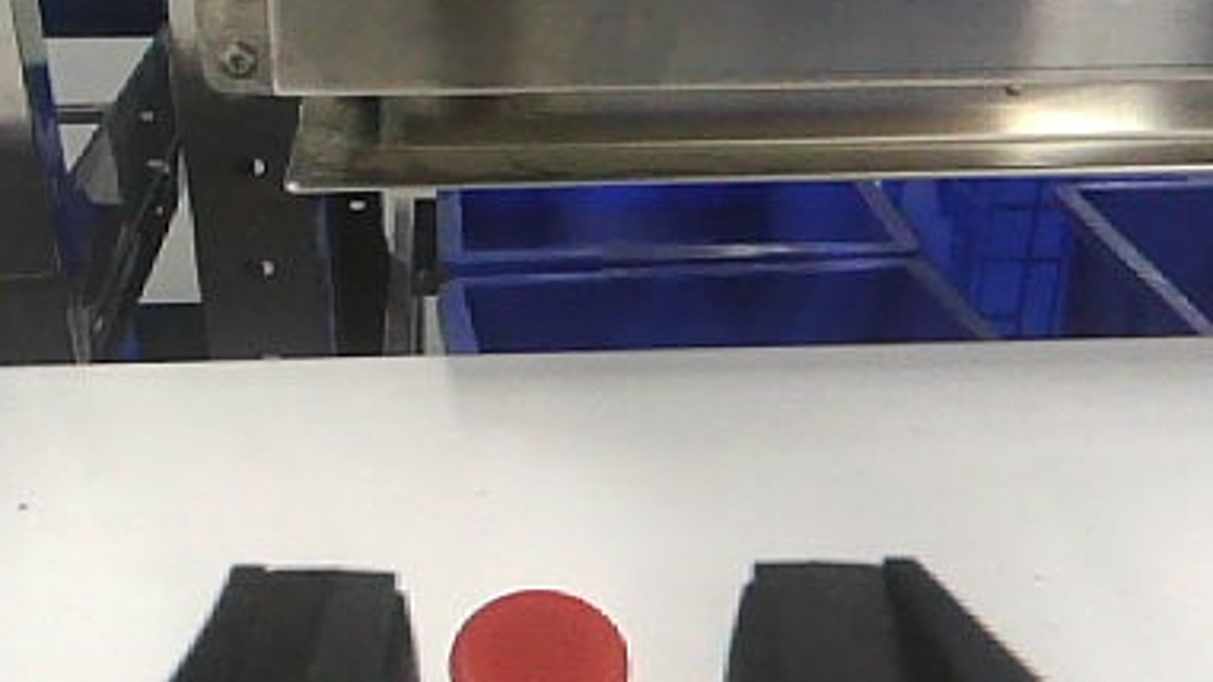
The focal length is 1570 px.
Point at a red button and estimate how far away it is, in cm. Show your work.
Pixel: (536, 661)
Endpoints: (450, 666), (628, 666)
Size in the image = 628 - 450 = 178 px
Actual size ≈ 3.7 cm
Distance from the camera = focal length * actual size / size in the image = 1570 * 3.7 / 178 = 32.6 cm
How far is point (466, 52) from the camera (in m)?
0.473
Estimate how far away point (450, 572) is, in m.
0.454
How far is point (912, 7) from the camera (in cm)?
47.3
